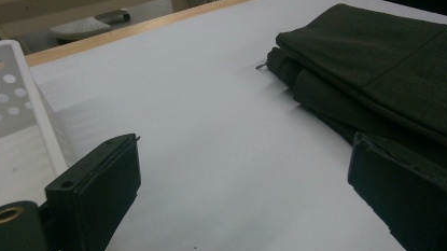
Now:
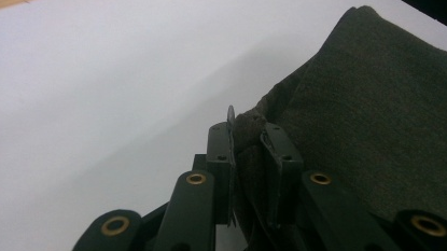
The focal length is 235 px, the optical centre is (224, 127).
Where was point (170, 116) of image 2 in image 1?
[240, 57]
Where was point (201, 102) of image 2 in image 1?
[257, 53]
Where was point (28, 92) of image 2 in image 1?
[176, 51]
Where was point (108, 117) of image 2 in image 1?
[211, 58]
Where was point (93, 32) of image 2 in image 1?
[201, 31]
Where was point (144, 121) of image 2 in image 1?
[228, 59]
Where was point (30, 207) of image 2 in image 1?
[181, 82]
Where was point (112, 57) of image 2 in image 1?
[211, 39]
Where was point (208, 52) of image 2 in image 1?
[261, 35]
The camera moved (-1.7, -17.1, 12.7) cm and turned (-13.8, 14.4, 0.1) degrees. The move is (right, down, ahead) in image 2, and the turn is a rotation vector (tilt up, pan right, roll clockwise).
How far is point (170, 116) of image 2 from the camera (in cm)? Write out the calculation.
Match in image 1: (240, 57)
Lens distortion: small
Without the rotation = (240, 57) rotated by (13.8, -14.4, -0.1) degrees = (178, -13)
Shift in y = -13 - 116 = -129 px
Pixels from centre = -13 - 127 = -140 px
Depth = (focal length · move down - pixels from centre · move ahead) / shift = (235 · (-17.1) - (-140) · 12.7) / (-129) = (-4018.5 - (-1778)) / (-129) = -2240.5 / (-129) = 17.4 cm
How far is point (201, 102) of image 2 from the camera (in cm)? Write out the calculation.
Match in image 1: (257, 53)
Lens distortion: small
Without the rotation = (257, 53) rotated by (13.8, -14.4, -0.1) degrees = (197, -16)
Shift in y = -16 - 102 = -118 px
Pixels from centre = -16 - 127 = -143 px
Depth = (focal length · move down - pixels from centre · move ahead) / shift = (235 · (-17.1) - (-143) · 12.7) / (-118) = (-4018.5 - (-1816.1)) / (-118) = -2202.4 / (-118) = 18.7 cm
